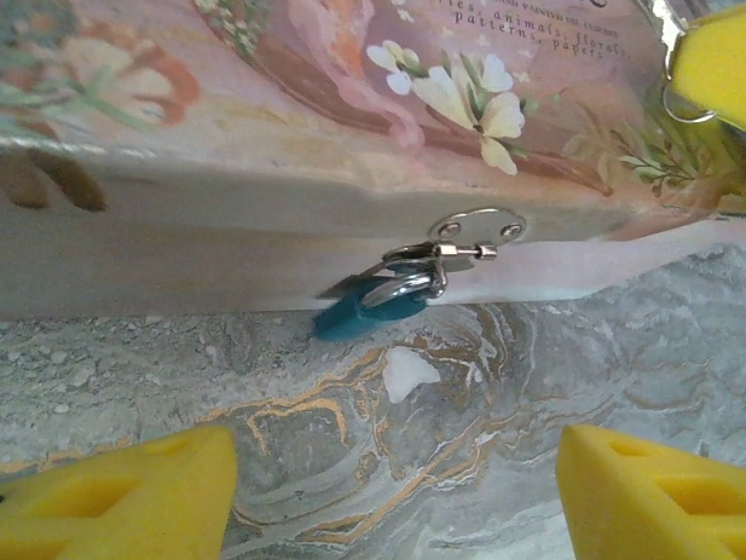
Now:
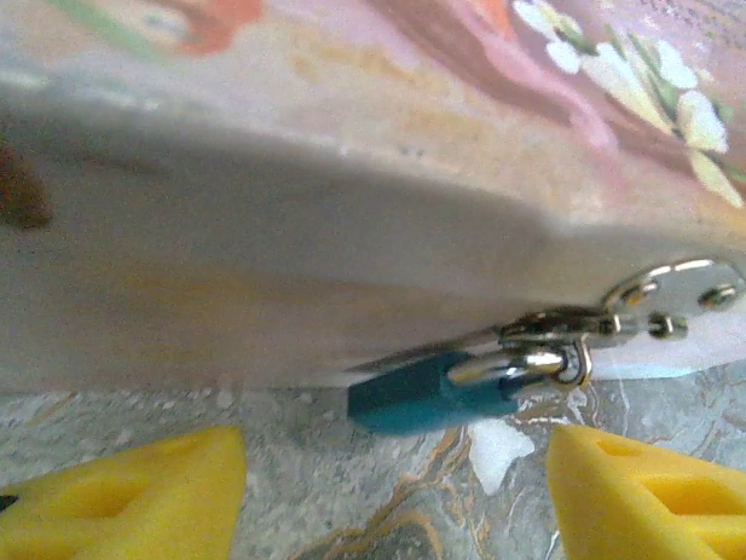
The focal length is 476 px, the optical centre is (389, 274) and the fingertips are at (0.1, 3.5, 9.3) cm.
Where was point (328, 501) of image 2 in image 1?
[265, 377]
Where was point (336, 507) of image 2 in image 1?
[270, 383]
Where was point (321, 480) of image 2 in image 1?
[262, 363]
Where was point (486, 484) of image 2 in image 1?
[392, 395]
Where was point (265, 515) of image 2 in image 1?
[218, 377]
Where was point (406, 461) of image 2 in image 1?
[331, 365]
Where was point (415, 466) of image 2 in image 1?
[337, 370]
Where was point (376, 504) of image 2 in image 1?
[301, 389]
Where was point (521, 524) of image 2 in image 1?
[415, 430]
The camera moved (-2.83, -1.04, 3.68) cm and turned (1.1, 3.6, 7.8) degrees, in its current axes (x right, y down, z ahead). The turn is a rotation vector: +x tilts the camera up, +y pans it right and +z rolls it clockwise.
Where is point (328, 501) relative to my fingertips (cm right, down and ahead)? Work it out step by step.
Same point in image 1: (265, 377)
Lens distortion: small
With the camera's turn undone = (265, 377) rotated by (-1.1, -3.6, -7.8) degrees = (248, 407)
Disparity in y = 407 - 501 = -94 px
Pixels from centre = 407 - 274 = 133 px
Depth = (focal length × move down - pixels from centre × move ahead) / disparity = (476 × (-1.04) - 133 × 3.68) / (-94) = (-495.04 - 489.44) / (-94) = -984.48 / (-94) = 10.5 cm
Right of the camera = (x - centre x) × depth / focal length = (328 - 389) × 10.5 / 476 = -1.3 cm
Down from the camera = (y - centre y) × depth / focal length = (501 - 274) × 10.5 / 476 = 5.0 cm
Offset = (right, down, depth) - fingertips = (-1.3, 5.0, 10.5) - (0.1, 3.5, 9.3) = (-1.4, 1.5, 1.2) cm
If I closed now, would that point be between the fingertips? no
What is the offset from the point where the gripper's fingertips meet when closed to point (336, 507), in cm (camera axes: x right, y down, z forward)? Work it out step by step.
Same point in image 1: (270, 383)
Lens distortion: small
With the camera's turn undone = (270, 383) rotated by (-1.1, -3.6, -7.8) degrees = (254, 412)
Disparity in y = 412 - 507 = -95 px
Pixels from centre = 412 - 274 = 138 px
Depth = (focal length × move down - pixels from centre × move ahead) / disparity = (476 × (-1.04) - 138 × 3.68) / (-95) = (-495.04 - 507.84) / (-95) = -1002.88 / (-95) = 10.6 cm
Right of the camera = (x - centre x) × depth / focal length = (336 - 389) × 10.6 / 476 = -1.2 cm
Down from the camera = (y - centre y) × depth / focal length = (507 - 274) × 10.6 / 476 = 5.2 cm
Offset = (right, down, depth) - fingertips = (-1.2, 5.2, 10.6) - (0.1, 3.5, 9.3) = (-1.3, 1.7, 1.3) cm
If I closed now, would that point be between the fingertips? no
